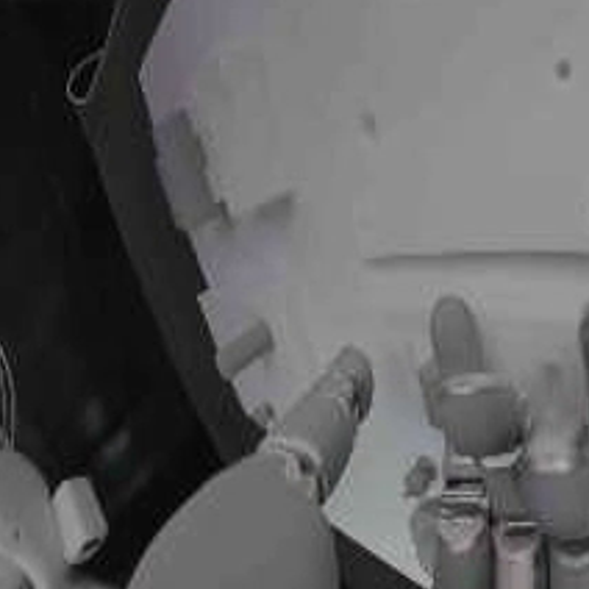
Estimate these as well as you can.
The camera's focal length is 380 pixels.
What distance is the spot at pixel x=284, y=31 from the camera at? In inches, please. Somewhere near 6.5 in.
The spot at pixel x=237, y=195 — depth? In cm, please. About 20.8 cm.
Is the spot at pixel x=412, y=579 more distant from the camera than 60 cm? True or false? false
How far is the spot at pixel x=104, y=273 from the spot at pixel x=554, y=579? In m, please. approx 0.804 m
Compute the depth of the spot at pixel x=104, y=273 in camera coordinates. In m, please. I'd say 0.731 m.
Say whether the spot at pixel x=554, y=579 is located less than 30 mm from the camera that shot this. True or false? false
